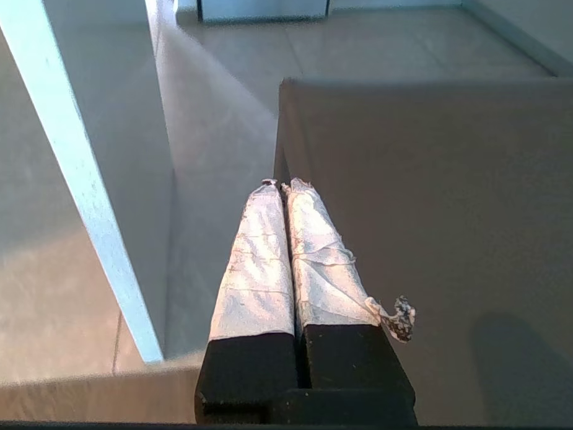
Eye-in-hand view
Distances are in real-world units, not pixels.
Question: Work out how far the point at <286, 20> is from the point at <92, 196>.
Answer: roughly 192 cm

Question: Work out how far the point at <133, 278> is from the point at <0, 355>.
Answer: roughly 45 cm

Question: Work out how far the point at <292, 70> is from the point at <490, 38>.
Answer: roughly 100 cm

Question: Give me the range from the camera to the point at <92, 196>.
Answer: roughly 47 cm

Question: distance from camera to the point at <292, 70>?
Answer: roughly 170 cm

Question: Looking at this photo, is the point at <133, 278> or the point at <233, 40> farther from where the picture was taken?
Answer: the point at <233, 40>

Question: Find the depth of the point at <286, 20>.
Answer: roughly 209 cm

